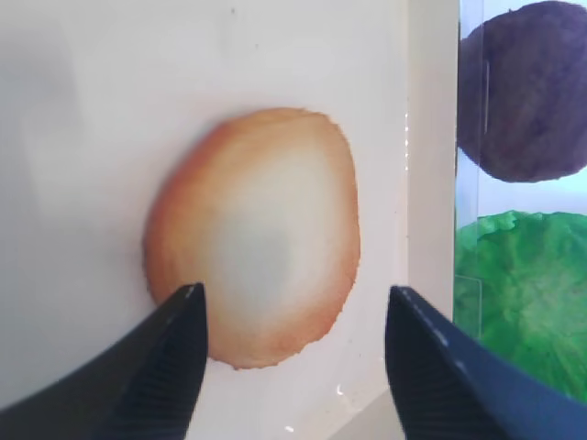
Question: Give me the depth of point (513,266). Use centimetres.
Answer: 27.6 cm

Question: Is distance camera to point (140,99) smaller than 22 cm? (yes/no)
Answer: yes

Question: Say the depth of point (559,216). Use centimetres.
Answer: 25.4 cm

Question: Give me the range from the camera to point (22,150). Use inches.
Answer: 4.7 in

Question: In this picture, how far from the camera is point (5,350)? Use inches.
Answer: 4.8 in

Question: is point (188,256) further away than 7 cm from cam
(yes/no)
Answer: yes

